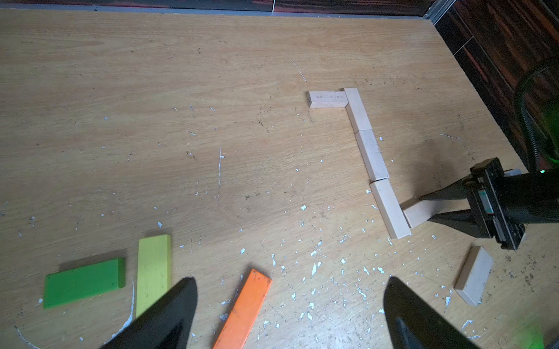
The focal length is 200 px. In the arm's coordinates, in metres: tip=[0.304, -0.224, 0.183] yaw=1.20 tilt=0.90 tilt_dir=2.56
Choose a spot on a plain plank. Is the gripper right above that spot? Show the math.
Plain plank: pixel (381, 188)
Where the gripper would land: (252, 274)
Offset right in the image ≈ 0.204 m
Offset up in the image ≈ 0.120 m
Image right, in the arm's axes = (cos(yaw), sin(yaw)) = (cos(1.20), sin(1.20)) = (0.362, 0.932)
Image up, in the arm's axes = (-sin(yaw), cos(yaw)) = (-0.932, 0.362)
Move = offset right × image right + offset up × image up = 0.204 × (0.362, 0.932) + 0.120 × (-0.932, 0.362) = (-0.038, 0.234) m
Goal = tip + move = (0.304, -0.224) + (-0.038, 0.234) = (0.266, 0.010) m
Distance to move = √((-0.038)² + 0.234²) = 0.237 m
Lined up (within 0.02 m)? 0.237 ≥ 0.02, so no
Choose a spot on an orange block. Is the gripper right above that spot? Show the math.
Orange block: pixel (241, 319)
Where the gripper would land: (252, 274)
Offset right in the image ≈ -0.009 m
Offset up in the image ≈ -0.043 m
Image right, in the arm's axes = (cos(yaw), sin(yaw)) = (cos(1.20), sin(1.20)) = (0.362, 0.932)
Image up, in the arm's axes = (-sin(yaw), cos(yaw)) = (-0.932, 0.362)
Move = offset right × image right + offset up × image up = -0.009 × (0.362, 0.932) + (-0.043) × (-0.932, 0.362) = (0.037, -0.024) m
Goal = tip + move = (0.304, -0.224) + (0.037, -0.024) = (0.341, -0.248) m
Distance to move = √(0.037² + (-0.024)²) = 0.044 m
Lined up (within 0.02 m)? 0.044 ≥ 0.02, so no
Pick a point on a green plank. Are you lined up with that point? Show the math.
Green plank: pixel (86, 281)
Where the gripper would land: (252, 274)
Offset right in the image ≈ -0.169 m
Offset up in the image ≈ -0.006 m
Image right, in the arm's axes = (cos(yaw), sin(yaw)) = (cos(1.20), sin(1.20)) = (0.362, 0.932)
Image up, in the arm's axes = (-sin(yaw), cos(yaw)) = (-0.932, 0.362)
Move = offset right × image right + offset up × image up = -0.169 × (0.362, 0.932) + (-0.006) × (-0.932, 0.362) = (-0.056, -0.160) m
Goal = tip + move = (0.304, -0.224) + (-0.056, -0.160) = (0.248, -0.384) m
Distance to move = √((-0.056)² + (-0.160)²) = 0.170 m
Lined up (within 0.02 m)? 0.170 ≥ 0.02, so no
